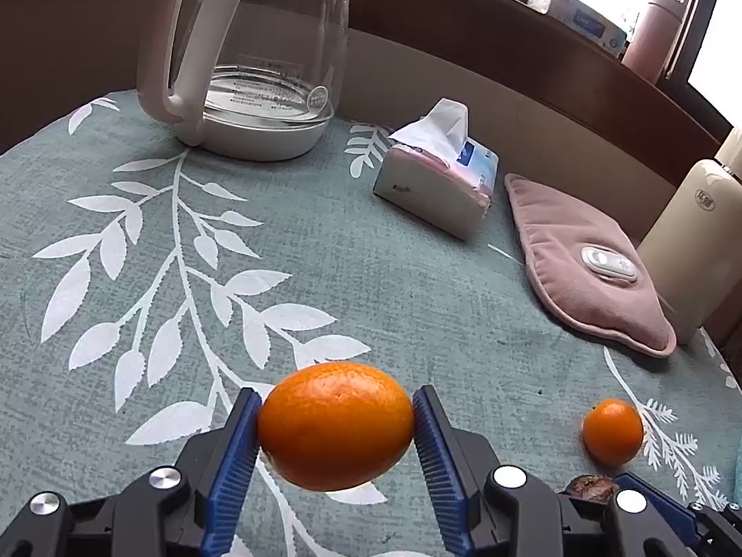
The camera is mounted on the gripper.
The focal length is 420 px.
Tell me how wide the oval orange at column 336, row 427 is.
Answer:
About 1.7 inches.
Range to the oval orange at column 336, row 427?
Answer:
About 4.1 inches.
